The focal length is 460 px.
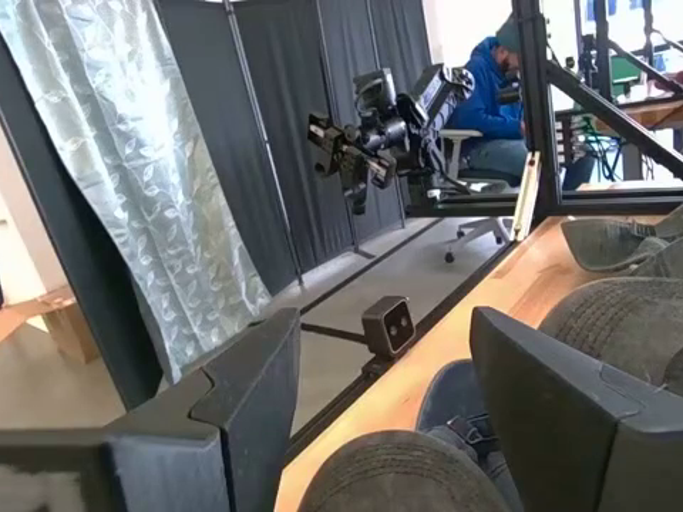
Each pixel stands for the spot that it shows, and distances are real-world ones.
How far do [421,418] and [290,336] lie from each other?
0.278 metres

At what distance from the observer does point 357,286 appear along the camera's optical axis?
3139mm

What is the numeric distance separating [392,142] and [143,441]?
871mm

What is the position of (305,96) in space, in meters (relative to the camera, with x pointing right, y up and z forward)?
(-0.246, 1.089, 3.153)

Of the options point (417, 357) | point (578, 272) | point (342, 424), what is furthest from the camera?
point (578, 272)

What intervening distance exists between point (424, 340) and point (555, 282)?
7.00 inches

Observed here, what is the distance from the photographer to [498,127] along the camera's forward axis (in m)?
2.518

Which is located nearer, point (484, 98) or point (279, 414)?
point (279, 414)

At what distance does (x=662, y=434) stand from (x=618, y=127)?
2.345 ft

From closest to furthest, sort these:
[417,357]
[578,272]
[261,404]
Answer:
[261,404]
[417,357]
[578,272]

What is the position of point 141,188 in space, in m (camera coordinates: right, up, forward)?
(-0.967, 0.327, 2.256)

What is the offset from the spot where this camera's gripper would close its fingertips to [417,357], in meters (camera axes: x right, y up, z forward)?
(0.062, -0.082, 0.346)

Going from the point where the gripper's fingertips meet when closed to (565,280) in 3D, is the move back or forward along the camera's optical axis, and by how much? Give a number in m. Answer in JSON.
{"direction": "forward", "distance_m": 0.418}

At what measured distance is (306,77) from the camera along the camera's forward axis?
3146 mm

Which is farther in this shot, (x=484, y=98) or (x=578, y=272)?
(x=484, y=98)

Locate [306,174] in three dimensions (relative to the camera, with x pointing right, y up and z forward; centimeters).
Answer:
(-24.2, 57.0, 323.8)

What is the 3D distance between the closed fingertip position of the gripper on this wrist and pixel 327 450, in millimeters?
292

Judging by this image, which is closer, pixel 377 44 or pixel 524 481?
pixel 524 481

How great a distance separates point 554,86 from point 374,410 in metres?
0.565

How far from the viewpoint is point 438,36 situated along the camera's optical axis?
3.833 metres

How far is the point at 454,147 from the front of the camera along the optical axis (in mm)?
2594

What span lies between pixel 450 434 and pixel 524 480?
236 millimetres

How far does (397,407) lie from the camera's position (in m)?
0.393

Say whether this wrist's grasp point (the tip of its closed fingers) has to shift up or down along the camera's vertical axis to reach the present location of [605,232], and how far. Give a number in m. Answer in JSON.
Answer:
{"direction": "up", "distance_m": 0.042}

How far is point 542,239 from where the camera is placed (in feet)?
2.151

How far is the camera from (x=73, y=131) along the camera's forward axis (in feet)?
6.584

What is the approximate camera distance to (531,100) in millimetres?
696
